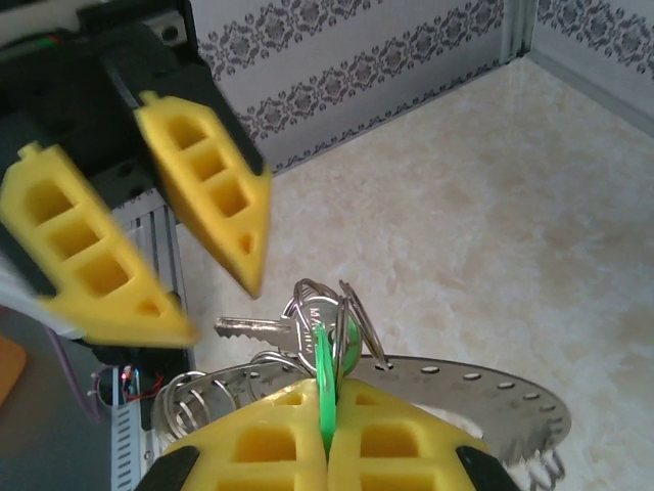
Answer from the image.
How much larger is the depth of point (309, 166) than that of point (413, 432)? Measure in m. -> around 0.649 meters
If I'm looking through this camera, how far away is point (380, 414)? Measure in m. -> around 0.074 meters
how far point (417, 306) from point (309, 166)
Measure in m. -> around 0.338 meters
